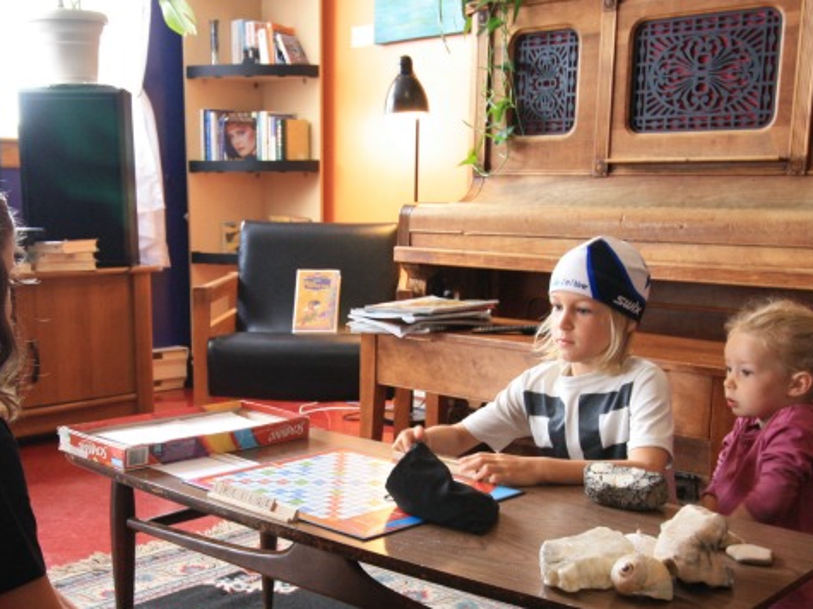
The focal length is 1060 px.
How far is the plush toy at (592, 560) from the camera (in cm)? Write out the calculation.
Edge pixels: (538, 560), (636, 550)
Actual size ≈ 11.5 cm
Size in the image = √((636 - 538)² + (560 - 550)²) = 99 px
Depth = focal length · actual size / size in the image = 1060 · 11.5 / 99 = 123.1 cm
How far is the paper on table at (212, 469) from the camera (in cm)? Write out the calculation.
Edge pixels: (153, 468), (259, 465)
Actual size ≈ 18.2 cm
Size in the image = √((259 - 153)² + (468 - 465)²) = 106 px
Depth = focal length · actual size / size in the image = 1060 · 18.2 / 106 = 182.0 cm
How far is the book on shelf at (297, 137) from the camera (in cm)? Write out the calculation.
Edge pixels: (297, 118), (297, 161)
Actual size ≈ 20.0 cm
Size in the image = 161 - 118 = 43 px
Depth = focal length · actual size / size in the image = 1060 · 20.0 / 43 = 493.0 cm
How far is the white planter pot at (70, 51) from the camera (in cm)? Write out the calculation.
Edge pixels: (69, 8), (69, 84)
Actual size ≈ 28.6 cm
Size in the image = 84 - 8 = 76 px
Depth = focal length · actual size / size in the image = 1060 · 28.6 / 76 = 398.9 cm
